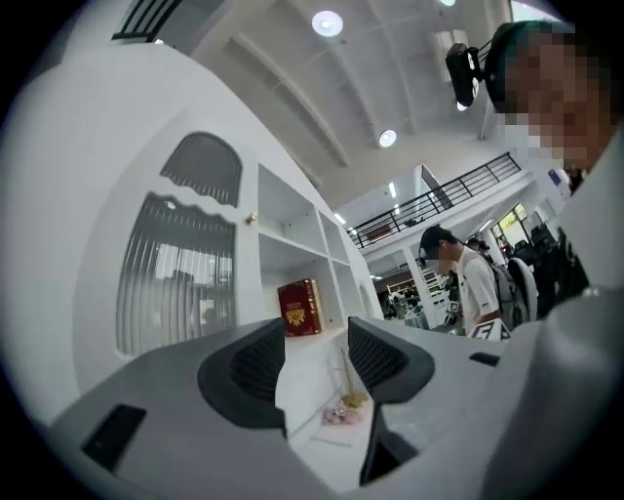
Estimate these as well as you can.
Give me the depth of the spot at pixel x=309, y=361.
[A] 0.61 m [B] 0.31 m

[A] 0.61 m

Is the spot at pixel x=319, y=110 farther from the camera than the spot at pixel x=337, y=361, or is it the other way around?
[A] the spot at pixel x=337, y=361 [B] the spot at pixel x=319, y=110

[B] the spot at pixel x=319, y=110

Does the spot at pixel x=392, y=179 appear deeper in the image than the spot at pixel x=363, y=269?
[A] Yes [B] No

[A] Yes

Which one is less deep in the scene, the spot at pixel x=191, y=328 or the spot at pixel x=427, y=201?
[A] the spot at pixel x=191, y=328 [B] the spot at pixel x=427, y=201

[A] the spot at pixel x=191, y=328

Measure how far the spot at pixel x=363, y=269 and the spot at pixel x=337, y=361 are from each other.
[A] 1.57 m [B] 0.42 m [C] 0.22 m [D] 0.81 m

[A] 1.57 m

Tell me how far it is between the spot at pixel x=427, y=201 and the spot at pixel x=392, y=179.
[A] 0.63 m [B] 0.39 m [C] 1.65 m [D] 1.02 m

[C] 1.65 m

